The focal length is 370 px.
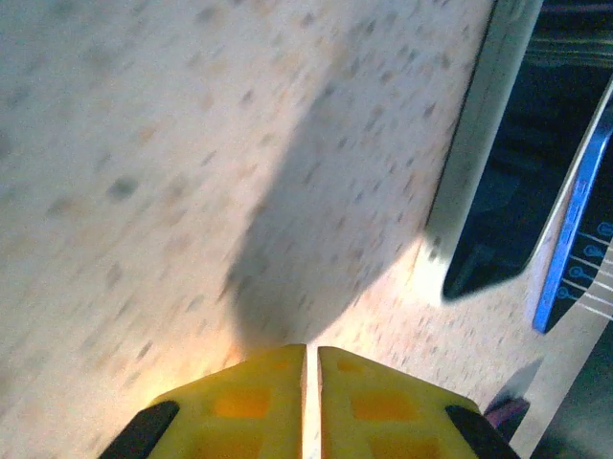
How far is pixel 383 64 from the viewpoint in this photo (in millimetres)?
77

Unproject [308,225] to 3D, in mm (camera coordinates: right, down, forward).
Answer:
(1, -1, 82)

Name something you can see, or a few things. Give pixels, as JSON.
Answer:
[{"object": "silver-edged phone", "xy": [484, 182]}]

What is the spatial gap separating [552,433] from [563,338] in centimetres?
33.9

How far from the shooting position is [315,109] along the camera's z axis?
0.071 meters

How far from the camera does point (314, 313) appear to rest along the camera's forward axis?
9.5 centimetres

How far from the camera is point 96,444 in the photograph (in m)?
0.070

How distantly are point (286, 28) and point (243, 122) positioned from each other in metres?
0.017

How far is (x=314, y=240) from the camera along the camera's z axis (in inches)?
3.34

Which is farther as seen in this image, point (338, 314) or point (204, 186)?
point (338, 314)

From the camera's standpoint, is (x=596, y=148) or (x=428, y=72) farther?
(x=596, y=148)

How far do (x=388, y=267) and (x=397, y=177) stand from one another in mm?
28

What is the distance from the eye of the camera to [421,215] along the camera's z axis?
108mm

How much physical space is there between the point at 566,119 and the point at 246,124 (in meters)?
0.114

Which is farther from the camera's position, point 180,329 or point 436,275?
point 436,275

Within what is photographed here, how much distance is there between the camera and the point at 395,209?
0.099 metres

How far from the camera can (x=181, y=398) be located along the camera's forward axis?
6.5cm

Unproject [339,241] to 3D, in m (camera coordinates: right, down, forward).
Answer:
(0.008, 0.003, 0.090)
